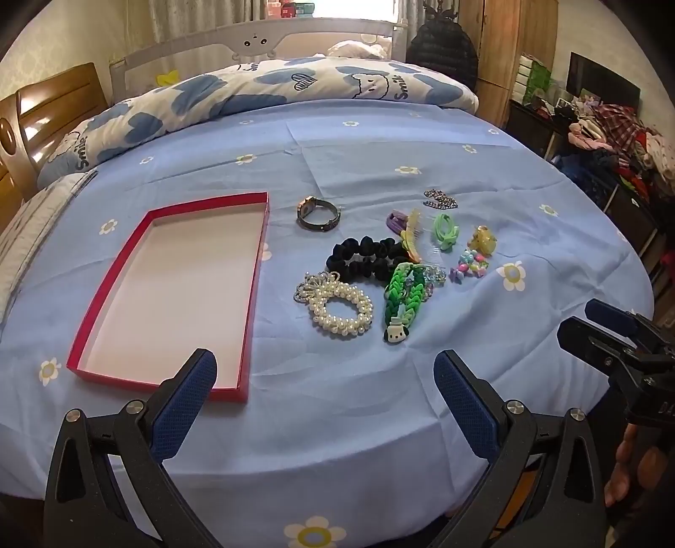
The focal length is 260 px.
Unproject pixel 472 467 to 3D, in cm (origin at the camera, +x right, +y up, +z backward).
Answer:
(11.8, -15.2, -14.2)

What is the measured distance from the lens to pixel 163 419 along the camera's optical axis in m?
0.060

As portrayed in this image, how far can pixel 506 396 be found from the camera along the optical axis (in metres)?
0.174

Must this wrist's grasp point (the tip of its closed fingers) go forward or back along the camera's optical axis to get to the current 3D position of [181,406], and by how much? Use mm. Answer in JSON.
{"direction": "back", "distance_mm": 58}

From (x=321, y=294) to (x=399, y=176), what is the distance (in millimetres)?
306

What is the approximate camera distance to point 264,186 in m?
0.418

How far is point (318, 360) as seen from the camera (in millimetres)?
214

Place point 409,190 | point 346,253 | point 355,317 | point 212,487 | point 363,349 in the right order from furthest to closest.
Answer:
point 409,190 > point 346,253 > point 355,317 > point 363,349 > point 212,487

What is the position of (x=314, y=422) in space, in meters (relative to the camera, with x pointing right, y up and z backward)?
(-0.008, -0.108, -0.173)

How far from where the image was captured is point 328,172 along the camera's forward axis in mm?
444

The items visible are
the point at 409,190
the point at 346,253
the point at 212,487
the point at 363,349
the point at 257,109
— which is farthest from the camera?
the point at 257,109

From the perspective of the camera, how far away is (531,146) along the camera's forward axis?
1331 millimetres

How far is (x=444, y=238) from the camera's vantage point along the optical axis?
306mm

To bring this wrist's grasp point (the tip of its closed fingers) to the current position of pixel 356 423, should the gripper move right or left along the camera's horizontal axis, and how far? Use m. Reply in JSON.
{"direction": "right", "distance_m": 0.023}

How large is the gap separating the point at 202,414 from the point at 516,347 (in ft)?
0.978

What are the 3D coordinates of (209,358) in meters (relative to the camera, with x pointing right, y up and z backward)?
(-0.049, -0.035, -0.099)

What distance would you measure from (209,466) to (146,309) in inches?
7.52

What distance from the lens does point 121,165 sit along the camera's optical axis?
56.7 cm

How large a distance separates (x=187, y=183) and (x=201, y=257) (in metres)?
0.241

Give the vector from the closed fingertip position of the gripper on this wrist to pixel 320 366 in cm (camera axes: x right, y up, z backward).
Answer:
(-0.4, -3.9, -7.8)

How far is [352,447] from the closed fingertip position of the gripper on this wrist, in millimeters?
93

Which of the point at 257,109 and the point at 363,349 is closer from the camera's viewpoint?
the point at 363,349

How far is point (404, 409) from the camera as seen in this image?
0.175 metres

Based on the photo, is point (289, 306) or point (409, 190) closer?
point (289, 306)

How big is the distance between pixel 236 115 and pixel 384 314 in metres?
0.858

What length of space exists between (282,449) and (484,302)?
240 millimetres

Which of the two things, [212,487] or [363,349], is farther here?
[363,349]
